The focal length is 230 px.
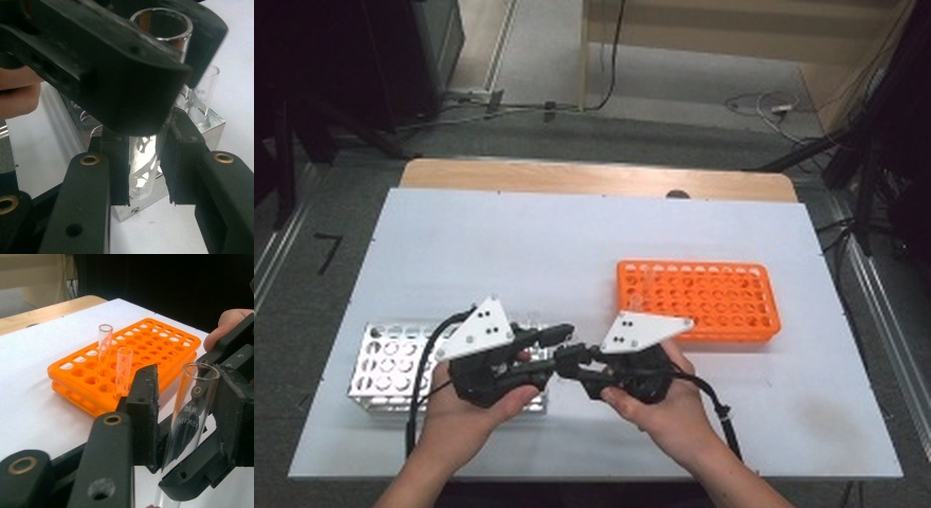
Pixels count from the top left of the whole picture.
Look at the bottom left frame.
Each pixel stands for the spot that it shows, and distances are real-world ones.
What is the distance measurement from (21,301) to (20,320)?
71.68 inches

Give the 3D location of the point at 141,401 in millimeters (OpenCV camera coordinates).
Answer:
(5, 7, 78)

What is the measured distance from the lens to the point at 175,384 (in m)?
0.372

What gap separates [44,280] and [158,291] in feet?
2.958

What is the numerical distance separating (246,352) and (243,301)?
1023 mm

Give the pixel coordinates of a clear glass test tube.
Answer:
(191, 413)

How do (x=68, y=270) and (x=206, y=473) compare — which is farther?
(x=68, y=270)

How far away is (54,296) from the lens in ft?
6.146

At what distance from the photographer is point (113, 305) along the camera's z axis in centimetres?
61.7

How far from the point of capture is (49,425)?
0.292 m

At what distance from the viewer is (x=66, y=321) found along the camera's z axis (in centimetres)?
51.8

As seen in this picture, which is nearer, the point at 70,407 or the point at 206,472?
the point at 206,472

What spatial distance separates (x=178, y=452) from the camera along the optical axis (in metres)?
0.094

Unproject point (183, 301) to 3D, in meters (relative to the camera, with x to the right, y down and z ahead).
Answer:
(0.303, -0.420, 1.188)

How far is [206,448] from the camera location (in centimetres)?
8.7

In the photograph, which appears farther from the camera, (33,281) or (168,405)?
(33,281)

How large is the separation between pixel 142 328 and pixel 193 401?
1.138ft

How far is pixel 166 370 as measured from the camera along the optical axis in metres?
0.320
